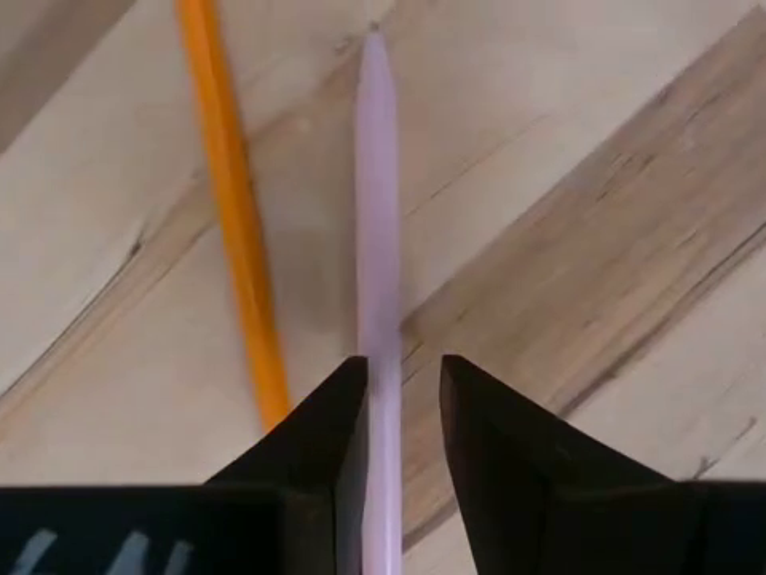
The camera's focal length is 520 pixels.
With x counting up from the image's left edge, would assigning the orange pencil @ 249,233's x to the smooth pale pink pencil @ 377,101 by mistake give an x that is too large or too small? too small
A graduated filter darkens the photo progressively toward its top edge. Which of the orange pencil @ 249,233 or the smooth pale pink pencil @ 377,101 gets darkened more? the smooth pale pink pencil
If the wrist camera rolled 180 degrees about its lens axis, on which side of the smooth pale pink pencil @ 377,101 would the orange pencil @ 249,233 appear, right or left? right
